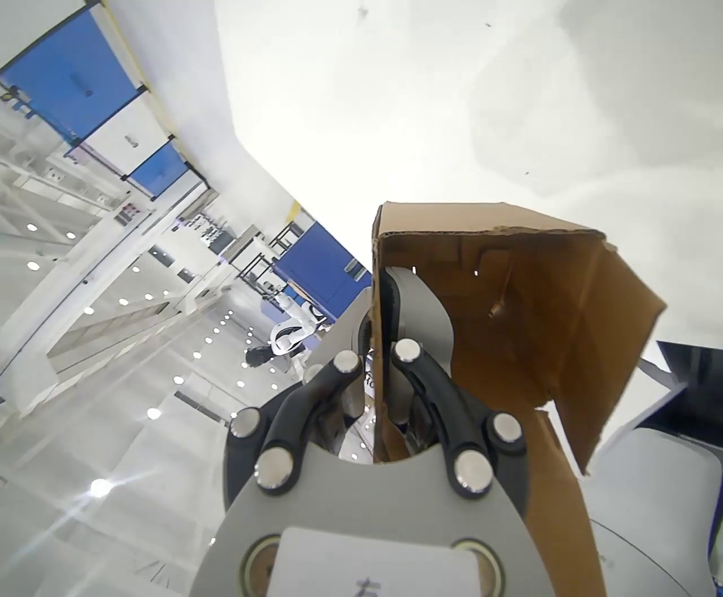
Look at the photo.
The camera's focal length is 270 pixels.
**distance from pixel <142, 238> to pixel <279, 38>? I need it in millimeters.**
5458

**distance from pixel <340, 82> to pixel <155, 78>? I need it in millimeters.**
4103

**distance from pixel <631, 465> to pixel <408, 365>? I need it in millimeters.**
612

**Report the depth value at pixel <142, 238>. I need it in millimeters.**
4214

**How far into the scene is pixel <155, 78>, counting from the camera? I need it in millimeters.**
2783

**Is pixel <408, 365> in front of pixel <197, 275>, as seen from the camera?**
Yes.

